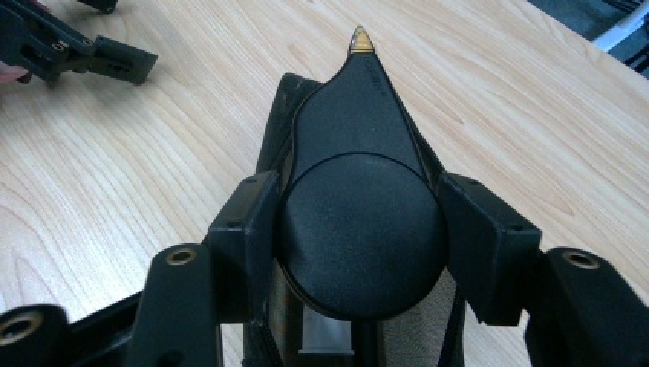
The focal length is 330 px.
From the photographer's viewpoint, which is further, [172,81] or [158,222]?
[172,81]

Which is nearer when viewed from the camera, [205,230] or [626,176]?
[205,230]

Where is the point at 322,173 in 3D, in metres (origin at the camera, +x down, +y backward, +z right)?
(-0.002, -0.089, 0.000)

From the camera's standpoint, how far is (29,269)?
0.18 meters

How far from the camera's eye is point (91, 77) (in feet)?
0.79

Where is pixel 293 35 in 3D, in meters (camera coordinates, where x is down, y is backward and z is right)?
(-0.125, -0.283, -0.026)

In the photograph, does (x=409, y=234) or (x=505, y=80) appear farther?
(x=505, y=80)

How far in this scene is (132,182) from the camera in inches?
8.11

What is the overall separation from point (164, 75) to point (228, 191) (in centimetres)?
11.2

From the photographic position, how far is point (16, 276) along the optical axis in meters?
0.17

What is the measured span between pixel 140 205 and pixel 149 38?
0.15 metres

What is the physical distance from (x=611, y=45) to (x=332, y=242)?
167.6cm

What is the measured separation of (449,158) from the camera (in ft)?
0.79

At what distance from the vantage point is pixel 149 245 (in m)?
0.19

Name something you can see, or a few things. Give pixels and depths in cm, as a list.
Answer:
- black pointed case (360,190): 8.8 cm

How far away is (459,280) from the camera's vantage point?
3.26 inches

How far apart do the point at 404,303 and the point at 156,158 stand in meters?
0.19

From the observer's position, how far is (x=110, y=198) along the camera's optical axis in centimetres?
20.0
